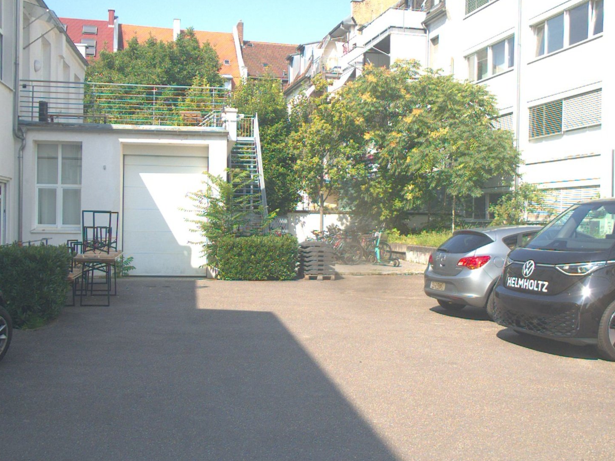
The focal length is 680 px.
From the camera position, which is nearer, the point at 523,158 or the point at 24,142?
the point at 24,142

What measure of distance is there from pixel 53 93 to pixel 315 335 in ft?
59.2

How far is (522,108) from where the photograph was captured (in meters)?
27.5

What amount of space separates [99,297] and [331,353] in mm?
6447

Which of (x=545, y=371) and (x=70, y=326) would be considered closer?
(x=545, y=371)

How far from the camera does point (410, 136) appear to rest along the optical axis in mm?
26455

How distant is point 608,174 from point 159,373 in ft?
65.6

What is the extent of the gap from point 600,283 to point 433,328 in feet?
8.85

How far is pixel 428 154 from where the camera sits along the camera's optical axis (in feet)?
79.6

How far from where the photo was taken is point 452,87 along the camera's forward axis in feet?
91.5

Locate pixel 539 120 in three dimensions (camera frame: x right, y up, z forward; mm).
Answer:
(9073, 4087, 27073)

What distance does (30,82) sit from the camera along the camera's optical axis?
66.8 ft

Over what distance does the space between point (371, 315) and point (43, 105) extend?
12408 mm

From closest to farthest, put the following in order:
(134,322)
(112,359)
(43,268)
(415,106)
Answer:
(112,359)
(43,268)
(134,322)
(415,106)

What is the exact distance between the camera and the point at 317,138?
25305mm

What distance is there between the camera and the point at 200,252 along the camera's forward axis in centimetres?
2001

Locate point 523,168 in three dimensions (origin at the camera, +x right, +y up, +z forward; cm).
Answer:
(855, 236, 2747)

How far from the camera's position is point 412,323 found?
10.3 meters

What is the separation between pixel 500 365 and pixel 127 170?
1438cm

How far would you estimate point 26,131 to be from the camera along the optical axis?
18262mm

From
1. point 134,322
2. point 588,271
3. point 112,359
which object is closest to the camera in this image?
point 112,359

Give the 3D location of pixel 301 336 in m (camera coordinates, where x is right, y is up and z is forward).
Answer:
(-0.08, -1.33, 9.03)

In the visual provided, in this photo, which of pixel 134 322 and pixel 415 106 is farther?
pixel 415 106
